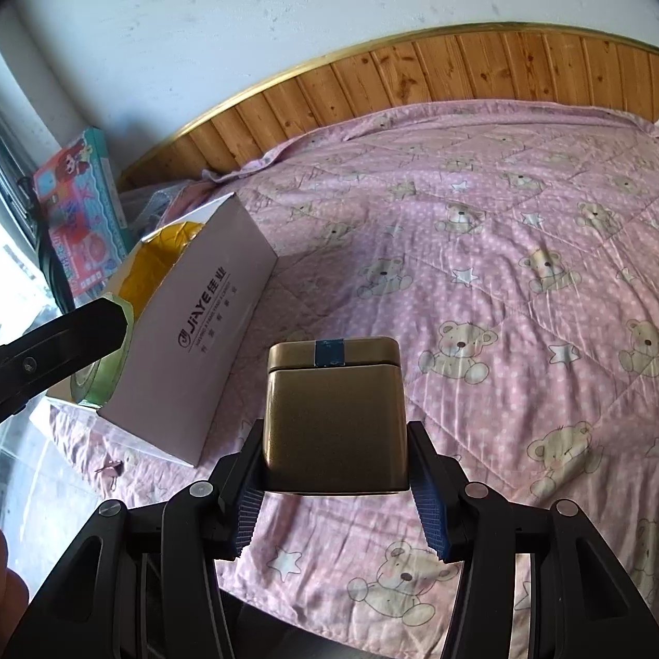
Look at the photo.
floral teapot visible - no
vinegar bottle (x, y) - not in this picture
pixel of the gold tin - 335,415
